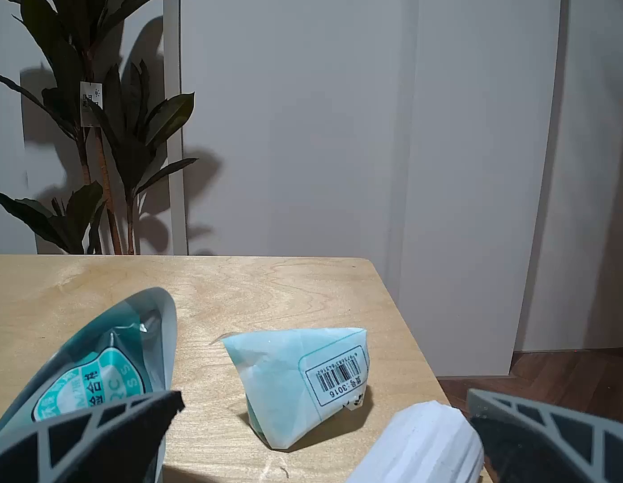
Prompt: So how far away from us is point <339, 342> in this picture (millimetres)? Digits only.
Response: 229

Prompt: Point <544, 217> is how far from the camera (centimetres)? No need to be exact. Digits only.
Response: 171

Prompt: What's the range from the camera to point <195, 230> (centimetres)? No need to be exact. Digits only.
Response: 169

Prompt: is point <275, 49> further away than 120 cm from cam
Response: Yes

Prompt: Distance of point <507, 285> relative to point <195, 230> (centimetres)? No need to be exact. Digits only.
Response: 120

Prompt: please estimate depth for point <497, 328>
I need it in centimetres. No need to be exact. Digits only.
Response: 160

